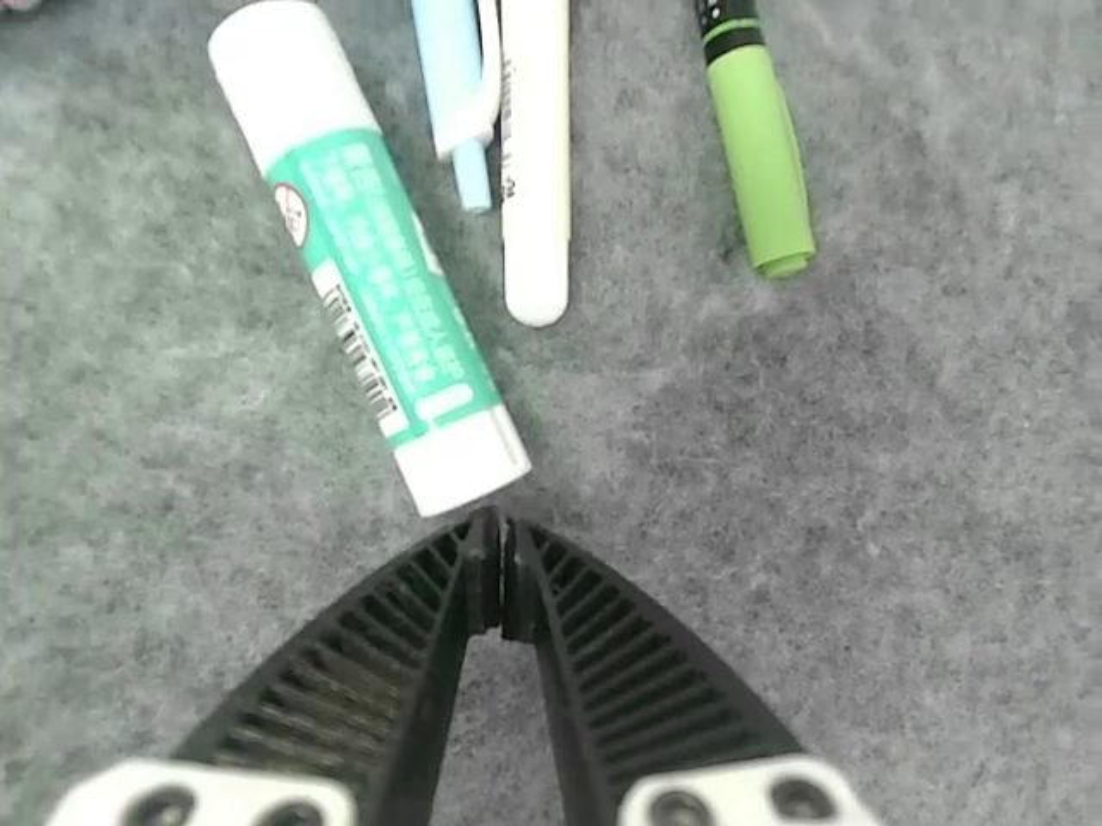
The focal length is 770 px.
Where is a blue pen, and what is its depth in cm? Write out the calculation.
Location: (451, 85)
Opposite edges: (429, 106), (498, 103)
Span in the image = sqrt((498 - 429)**2 + (106 - 103)**2) = 69 px
Real span ~ 1.2 cm
Depth = focal length * real span / span in the image = 770 * 1.2 / 69 = 13.4 cm
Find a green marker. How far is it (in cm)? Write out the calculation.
Location: (760, 148)
Opposite edges: (721, 143), (795, 126)
Span in the image = sqrt((795 - 721)**2 + (143 - 126)**2) = 76 px
Real span ~ 1.3 cm
Depth = focal length * real span / span in the image = 770 * 1.3 / 76 = 13.2 cm
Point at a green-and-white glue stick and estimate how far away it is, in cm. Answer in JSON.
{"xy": [374, 269], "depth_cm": 12.2}
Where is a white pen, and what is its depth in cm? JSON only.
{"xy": [536, 155], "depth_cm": 13.6}
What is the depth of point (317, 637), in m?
0.098
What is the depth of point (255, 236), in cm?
13.3
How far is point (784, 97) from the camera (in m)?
0.155
